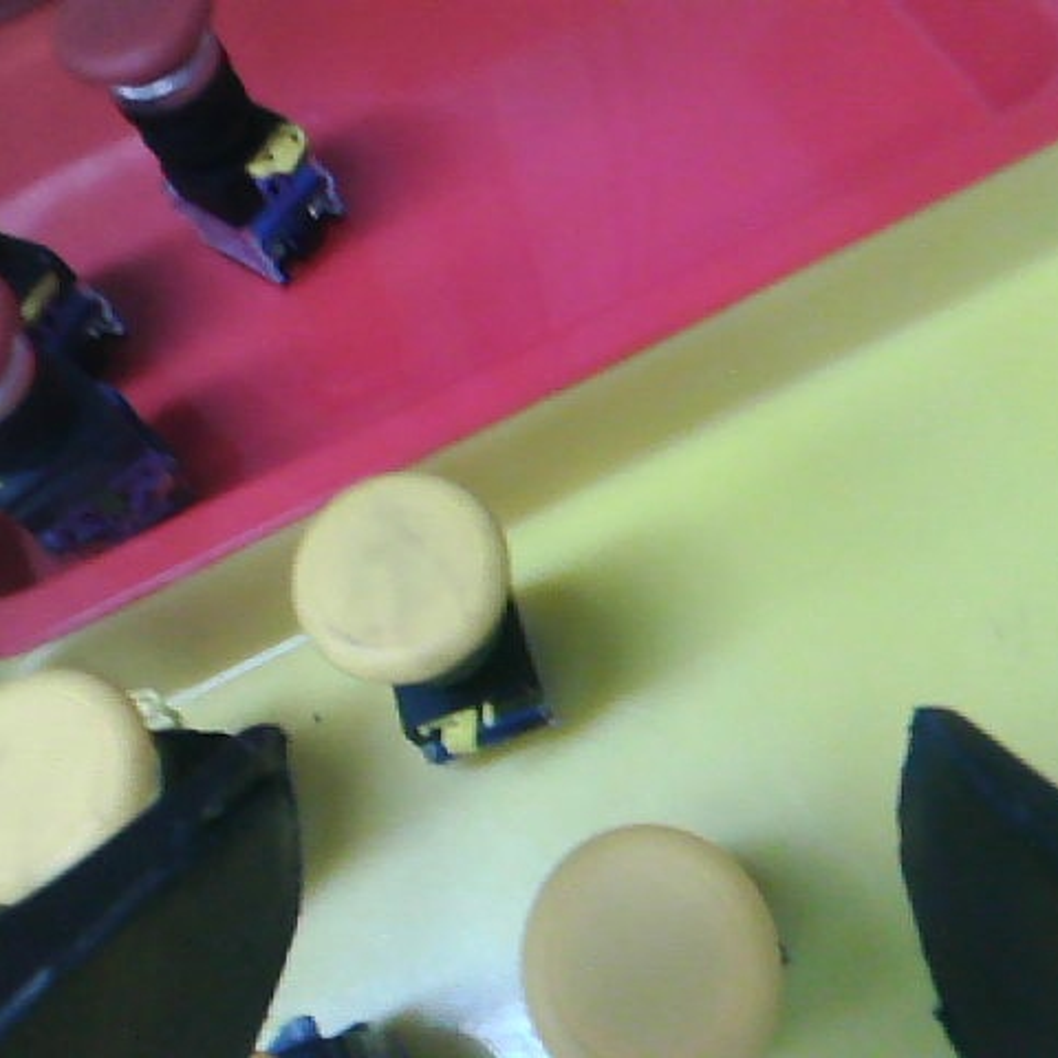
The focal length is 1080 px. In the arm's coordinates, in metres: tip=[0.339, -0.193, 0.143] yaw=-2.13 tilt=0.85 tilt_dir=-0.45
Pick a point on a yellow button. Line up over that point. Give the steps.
Yellow button: pixel (653, 959)
Where the gripper would land: (665, 879)
Gap right in the image ≈ -0.003 m
Gap up in the image ≈ -0.011 m
Image right, in the arm's axes = (cos(yaw), sin(yaw)) = (cos(-2.13), sin(-2.13)) = (-0.531, -0.848)
Image up, in the arm's axes = (-sin(yaw), cos(yaw)) = (0.848, -0.531)
Move = gap right × image right + gap up × image up = -0.003 × (-0.531, -0.848) + (-0.011) × (0.848, -0.531) = (-0.008, 0.008) m
New position = tip + move = (0.339, -0.193) + (-0.008, 0.008) = (0.331, -0.185) m
Distance to move = √((-0.008)² + 0.008²) = 0.011 m
Lined up already (within 0.02 m)? 0.011 < 0.02, so yes
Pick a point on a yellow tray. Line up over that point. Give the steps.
Yellow tray: pixel (977, 468)
Where the gripper would land: (665, 879)
Gap right in the image ≈ 0.075 m
Gap up in the image ≈ 0.103 m
Image right, in the arm's axes = (cos(yaw), sin(yaw)) = (cos(-2.13), sin(-2.13)) = (-0.531, -0.848)
Image up, in the arm's axes = (-sin(yaw), cos(yaw)) = (0.848, -0.531)
Move = gap right × image right + gap up × image up = 0.075 × (-0.531, -0.848) + 0.103 × (0.848, -0.531) = (0.048, -0.118) m
New position = tip + move = (0.339, -0.193) + (0.048, -0.118) = (0.387, -0.311) m
Distance to move = √(0.048² + (-0.118)²) = 0.127 m
Lined up already (within 0.02 m)? 0.127 ≥ 0.02, so no
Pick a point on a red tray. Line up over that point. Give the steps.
Red tray: pixel (576, 175)
Where the gripper would land: (665, 879)
Gap right in the image ≈ -0.022 m
Gap up in the image ≈ 0.206 m
Image right, in the arm's axes = (cos(yaw), sin(yaw)) = (cos(-2.13), sin(-2.13)) = (-0.531, -0.848)
Image up, in the arm's axes = (-sin(yaw), cos(yaw)) = (0.848, -0.531)
Move = gap right × image right + gap up × image up = -0.022 × (-0.531, -0.848) + 0.206 × (0.848, -0.531) = (0.186, -0.091) m
New position = tip + move = (0.339, -0.193) + (0.186, -0.091) = (0.525, -0.284) m
Distance to move = √(0.186² + (-0.091)²) = 0.207 m
Lined up already (within 0.02 m)? 0.207 ≥ 0.02, so no
